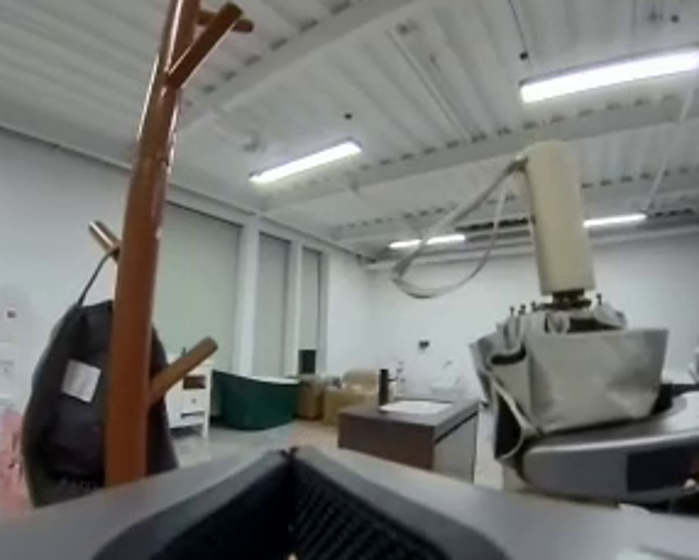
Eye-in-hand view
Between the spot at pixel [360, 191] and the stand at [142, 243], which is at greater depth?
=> The spot at pixel [360, 191].
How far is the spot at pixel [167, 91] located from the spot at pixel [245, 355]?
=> About 13.9 ft.
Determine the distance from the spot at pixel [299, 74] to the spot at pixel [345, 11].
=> About 2.1 ft.
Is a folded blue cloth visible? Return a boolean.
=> False
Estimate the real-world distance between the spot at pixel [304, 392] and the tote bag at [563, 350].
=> About 14.8 ft.
